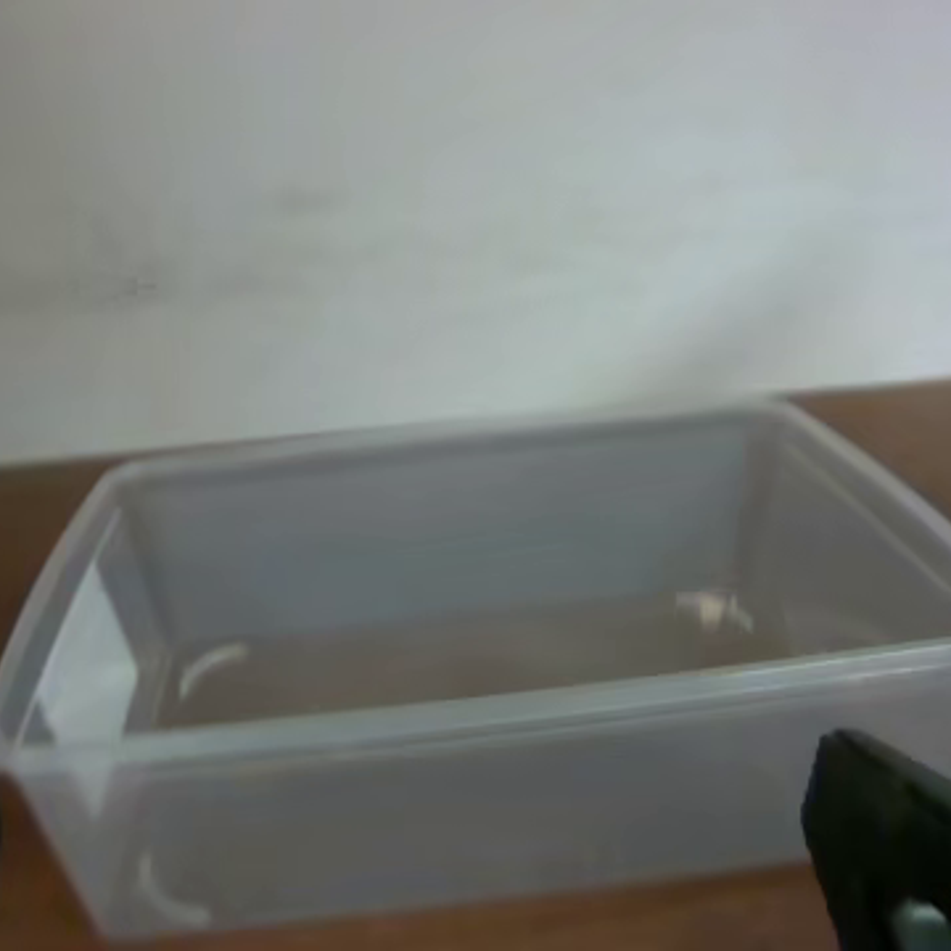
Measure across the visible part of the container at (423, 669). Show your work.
True span ≈ 19.3 cm
Opposite edges: (482, 428), (533, 892)
Apparent span = √((533 − 482)² + (892 − 428)²) = 467 px
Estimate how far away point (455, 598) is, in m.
0.431
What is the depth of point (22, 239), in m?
0.590
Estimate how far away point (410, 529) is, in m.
0.411
